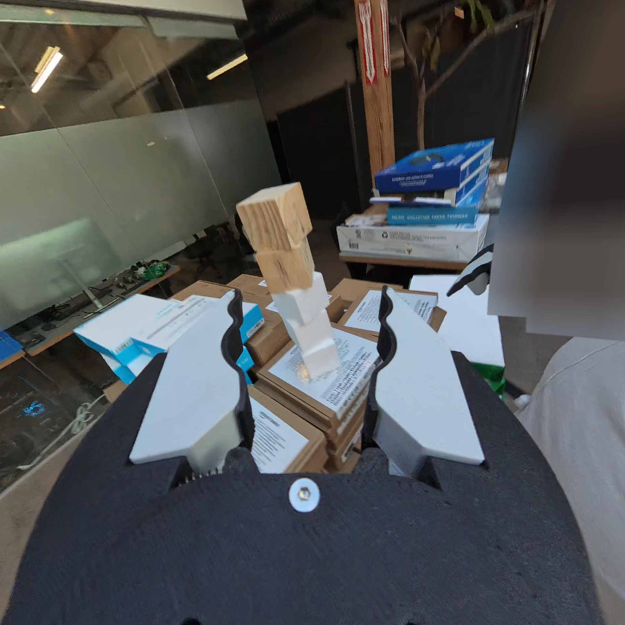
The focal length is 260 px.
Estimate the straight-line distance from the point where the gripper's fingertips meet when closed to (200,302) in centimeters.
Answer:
37.6

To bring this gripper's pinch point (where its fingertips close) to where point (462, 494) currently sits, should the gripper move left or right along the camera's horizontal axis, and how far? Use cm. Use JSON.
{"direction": "right", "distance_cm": 3.1}

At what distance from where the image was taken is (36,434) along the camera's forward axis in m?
1.97

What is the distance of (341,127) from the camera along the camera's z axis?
3626mm

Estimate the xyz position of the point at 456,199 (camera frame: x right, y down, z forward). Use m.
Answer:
(0.561, -0.439, 1.019)

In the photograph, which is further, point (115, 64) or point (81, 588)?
point (115, 64)

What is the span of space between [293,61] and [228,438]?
20.447 feet

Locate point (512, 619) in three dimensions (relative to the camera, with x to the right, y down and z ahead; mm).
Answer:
(28, 43, 37)

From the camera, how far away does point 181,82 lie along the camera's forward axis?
2184 millimetres

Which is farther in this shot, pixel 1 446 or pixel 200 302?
pixel 1 446

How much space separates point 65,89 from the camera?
1683 mm

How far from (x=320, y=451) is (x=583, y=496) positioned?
0.817 ft

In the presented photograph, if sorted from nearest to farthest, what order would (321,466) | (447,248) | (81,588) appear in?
(81,588), (321,466), (447,248)

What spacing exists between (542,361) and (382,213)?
54.65 inches

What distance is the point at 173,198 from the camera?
228.1 cm

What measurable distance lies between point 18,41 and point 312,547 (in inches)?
107.37

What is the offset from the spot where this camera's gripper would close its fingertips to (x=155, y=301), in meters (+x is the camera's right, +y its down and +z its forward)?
(-0.312, -0.007, 0.368)

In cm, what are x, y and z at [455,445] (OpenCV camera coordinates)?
(3.4, 3.1, 6.2)

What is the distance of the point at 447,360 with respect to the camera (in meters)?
0.09

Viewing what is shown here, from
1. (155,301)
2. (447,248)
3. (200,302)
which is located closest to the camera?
(200,302)

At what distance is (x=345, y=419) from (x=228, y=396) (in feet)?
1.10

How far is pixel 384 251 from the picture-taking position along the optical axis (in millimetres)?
1276

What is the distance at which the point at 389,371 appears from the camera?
0.08m

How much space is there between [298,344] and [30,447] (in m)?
2.78

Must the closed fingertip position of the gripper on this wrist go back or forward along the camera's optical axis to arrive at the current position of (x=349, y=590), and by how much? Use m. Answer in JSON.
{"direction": "back", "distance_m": 0.113}

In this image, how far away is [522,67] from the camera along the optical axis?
8.050 feet

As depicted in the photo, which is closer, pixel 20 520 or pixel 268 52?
pixel 20 520
